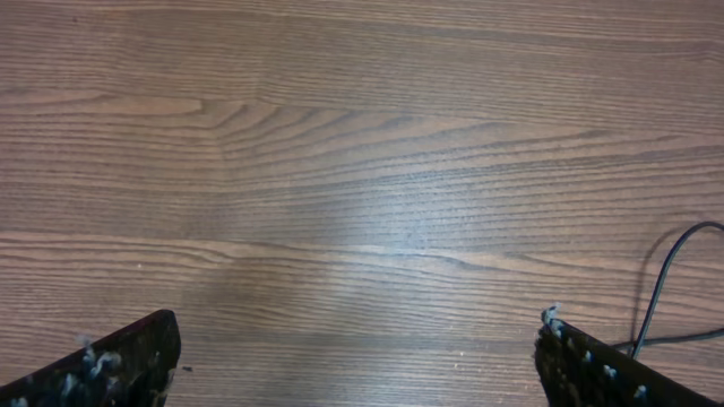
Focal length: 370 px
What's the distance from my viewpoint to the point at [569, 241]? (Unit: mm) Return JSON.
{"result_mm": 326}
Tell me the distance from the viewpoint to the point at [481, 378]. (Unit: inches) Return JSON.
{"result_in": 11.9}
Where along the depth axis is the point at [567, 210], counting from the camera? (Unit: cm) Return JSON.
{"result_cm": 33.0}
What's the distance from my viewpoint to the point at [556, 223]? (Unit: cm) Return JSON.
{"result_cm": 32.7}
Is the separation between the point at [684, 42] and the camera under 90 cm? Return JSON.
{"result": true}
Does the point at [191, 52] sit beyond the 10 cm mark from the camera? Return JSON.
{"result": true}
